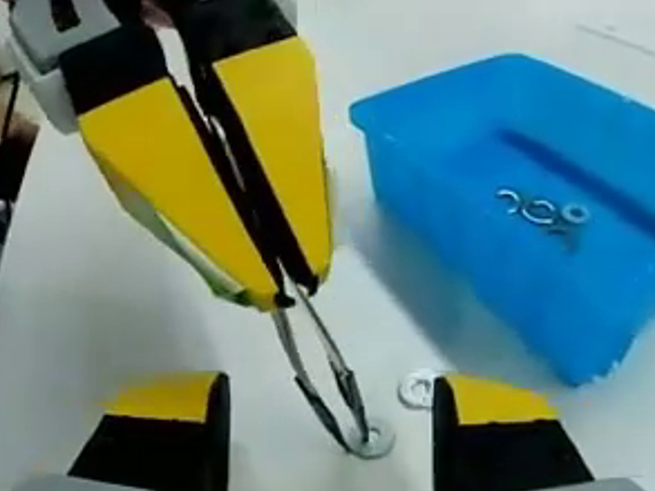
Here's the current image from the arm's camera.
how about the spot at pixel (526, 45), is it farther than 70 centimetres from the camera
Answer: no
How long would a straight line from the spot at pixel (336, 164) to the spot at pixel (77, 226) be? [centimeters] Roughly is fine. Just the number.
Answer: 17
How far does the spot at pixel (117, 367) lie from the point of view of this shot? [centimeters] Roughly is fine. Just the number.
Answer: 19
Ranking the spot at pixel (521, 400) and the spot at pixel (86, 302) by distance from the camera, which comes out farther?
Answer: spot at pixel (86, 302)
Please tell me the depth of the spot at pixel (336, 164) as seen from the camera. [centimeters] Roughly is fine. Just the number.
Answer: 29
